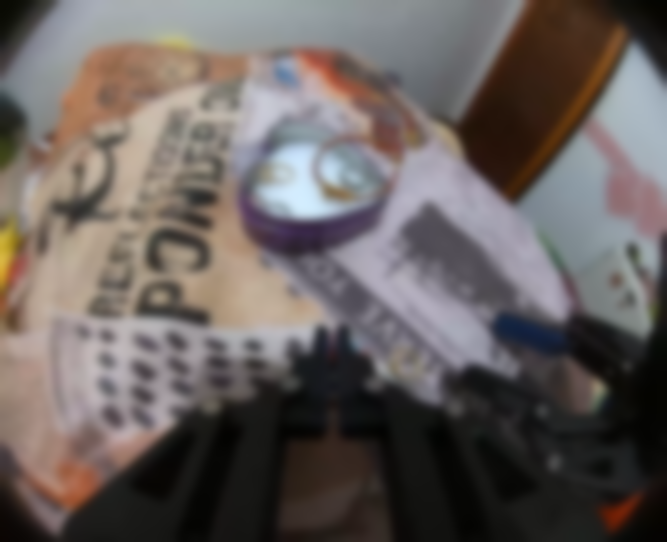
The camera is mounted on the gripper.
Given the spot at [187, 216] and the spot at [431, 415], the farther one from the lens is the spot at [187, 216].
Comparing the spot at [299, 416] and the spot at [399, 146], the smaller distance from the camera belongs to the spot at [299, 416].
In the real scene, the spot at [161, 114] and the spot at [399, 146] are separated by 27.0 cm, point to point.
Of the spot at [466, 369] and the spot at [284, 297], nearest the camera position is the spot at [466, 369].
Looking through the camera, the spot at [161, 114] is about 16.9 cm away.
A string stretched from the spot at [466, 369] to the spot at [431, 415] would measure 6.0 cm.
